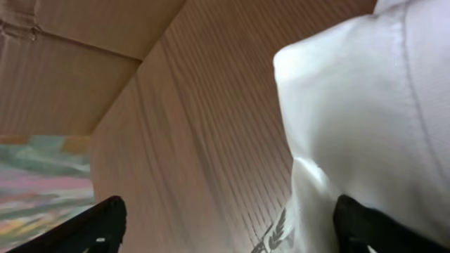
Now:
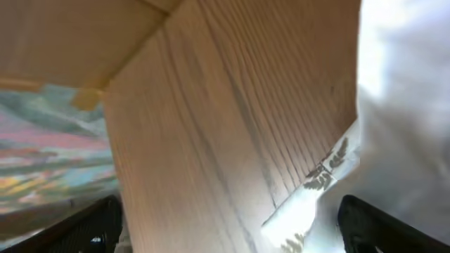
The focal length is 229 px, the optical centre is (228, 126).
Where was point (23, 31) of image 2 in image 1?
out of view
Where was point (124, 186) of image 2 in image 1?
hidden
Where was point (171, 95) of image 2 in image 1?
[143, 146]
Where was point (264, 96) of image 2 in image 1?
[223, 152]
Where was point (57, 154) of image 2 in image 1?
[59, 196]
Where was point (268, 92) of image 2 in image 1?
[227, 148]
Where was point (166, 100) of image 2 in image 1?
[138, 151]
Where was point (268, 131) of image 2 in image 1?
[230, 193]
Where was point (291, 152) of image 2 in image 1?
[253, 219]
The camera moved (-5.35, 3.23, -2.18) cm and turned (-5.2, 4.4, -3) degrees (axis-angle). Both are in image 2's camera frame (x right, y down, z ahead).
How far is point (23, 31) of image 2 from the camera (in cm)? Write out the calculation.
Match in image 1: out of view, so can't triangulate
Estimated depth ≈ 26.9 cm
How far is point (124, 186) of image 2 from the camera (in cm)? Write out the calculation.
Match in image 1: hidden, so can't triangulate
Estimated depth ≈ 35.0 cm
